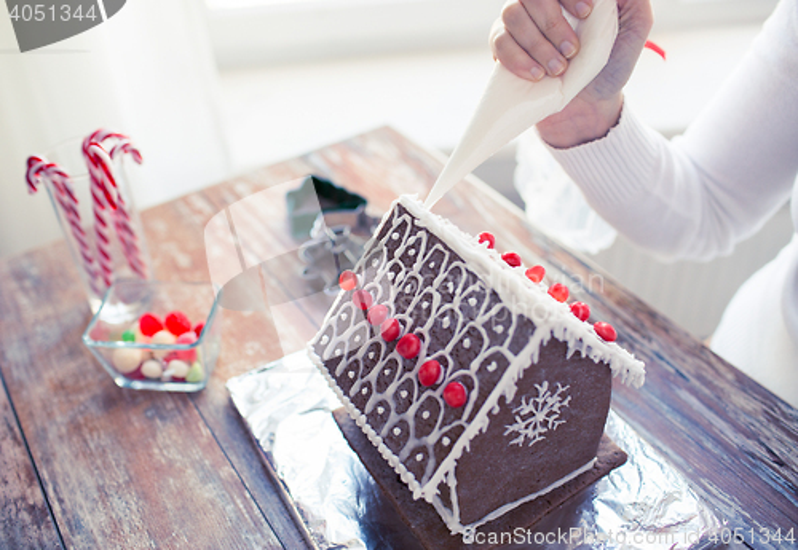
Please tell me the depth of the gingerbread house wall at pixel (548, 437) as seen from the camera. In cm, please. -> 62.5 cm
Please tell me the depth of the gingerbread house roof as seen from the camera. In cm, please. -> 60.6 cm
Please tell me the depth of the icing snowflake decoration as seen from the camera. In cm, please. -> 60.8 cm
